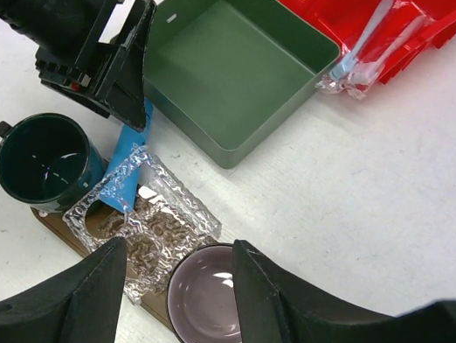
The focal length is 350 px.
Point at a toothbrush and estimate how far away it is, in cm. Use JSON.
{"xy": [348, 62], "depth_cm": 37.6}
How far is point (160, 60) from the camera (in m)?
0.461
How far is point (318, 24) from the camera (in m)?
0.415
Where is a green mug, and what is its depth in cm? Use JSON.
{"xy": [49, 164], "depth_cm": 39.7}
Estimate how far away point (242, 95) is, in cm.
43.8
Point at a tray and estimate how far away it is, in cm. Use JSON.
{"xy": [233, 62], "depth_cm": 45.2}
